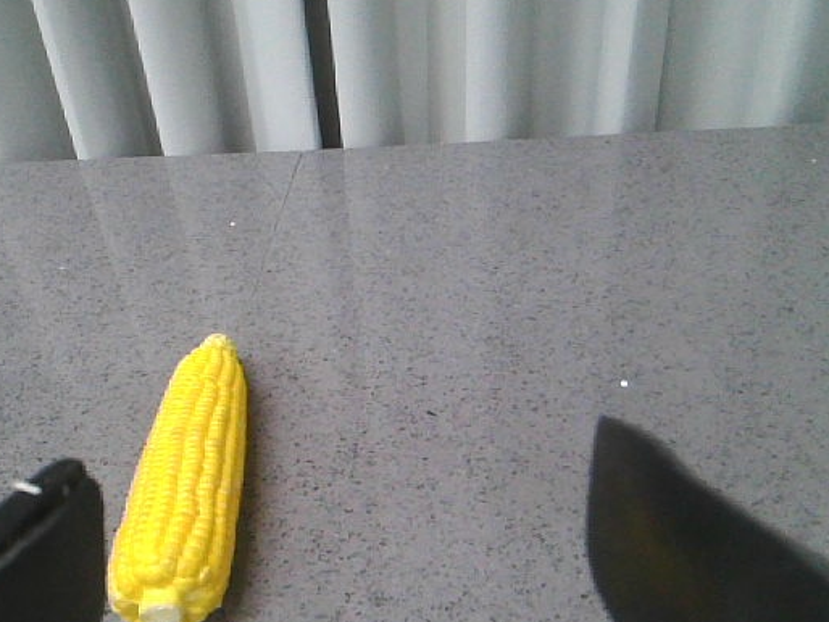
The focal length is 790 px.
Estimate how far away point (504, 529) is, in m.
0.363
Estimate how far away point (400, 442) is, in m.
0.415
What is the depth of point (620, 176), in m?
0.638
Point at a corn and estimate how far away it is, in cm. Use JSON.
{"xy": [181, 481], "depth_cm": 34.1}
